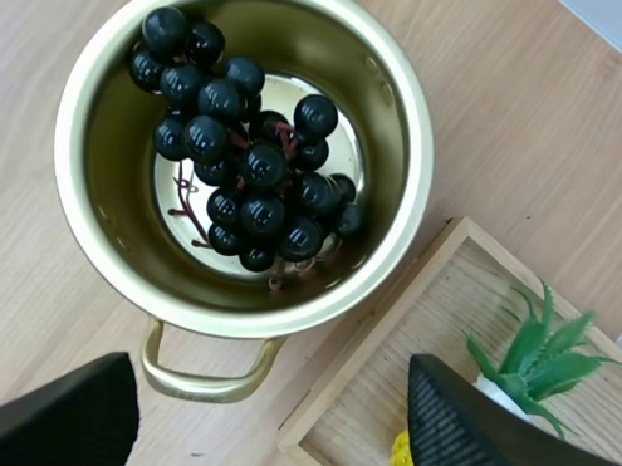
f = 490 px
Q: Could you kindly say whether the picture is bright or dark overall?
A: Bright overall
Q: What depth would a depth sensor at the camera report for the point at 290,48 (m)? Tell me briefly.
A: Close to 0.261 m.
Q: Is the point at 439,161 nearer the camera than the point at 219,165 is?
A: No.
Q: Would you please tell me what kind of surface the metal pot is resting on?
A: It is resting on a light brown surface with a wood-grain look.
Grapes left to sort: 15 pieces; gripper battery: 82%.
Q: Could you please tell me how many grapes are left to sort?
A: 15 pieces
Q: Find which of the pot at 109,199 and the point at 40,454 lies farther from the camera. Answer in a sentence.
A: The more distant is the pot at 109,199.
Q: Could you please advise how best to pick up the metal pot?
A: Grip it by its handle
